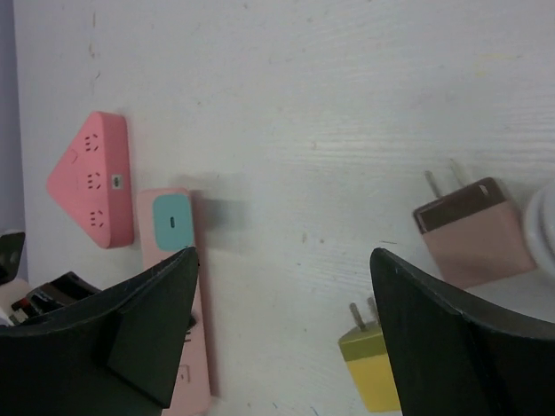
[INFO] the spot at column 482, row 17 distance to camera (cm): 17
[INFO] the spot at column 107, row 69 camera range (cm): 42
[INFO] Distance (the spot at column 482, row 17, the spot at column 159, row 19) (cm): 30
[INFO] the spot at column 450, row 166 z distance from camera (cm): 18
[INFO] 3D dist the spot at column 440, row 33 to the spot at column 440, row 168 (cm): 7
